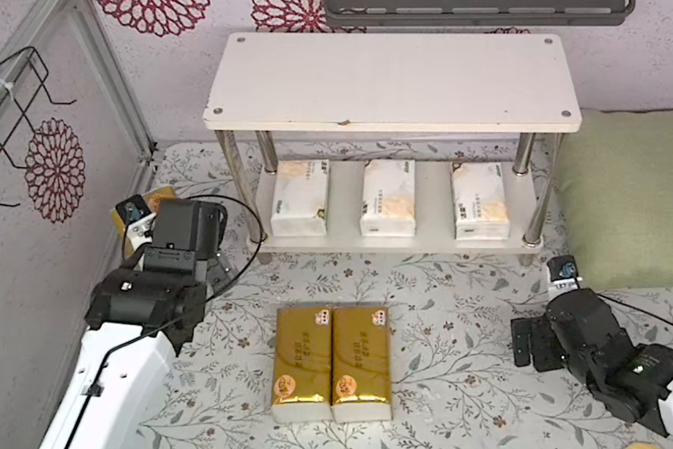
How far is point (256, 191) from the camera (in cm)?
109.1
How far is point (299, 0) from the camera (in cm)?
103.6
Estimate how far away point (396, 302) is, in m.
1.007
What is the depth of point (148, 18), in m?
1.055
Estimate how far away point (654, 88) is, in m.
1.191
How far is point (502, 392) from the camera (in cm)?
90.6
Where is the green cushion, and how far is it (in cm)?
(654, 199), 98.2 cm
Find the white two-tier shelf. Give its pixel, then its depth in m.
(357, 143), 1.249 m
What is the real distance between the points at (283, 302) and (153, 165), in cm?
46.4
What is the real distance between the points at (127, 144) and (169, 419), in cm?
60.2
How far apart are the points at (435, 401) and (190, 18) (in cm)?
76.9
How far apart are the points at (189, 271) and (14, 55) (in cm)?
50.3
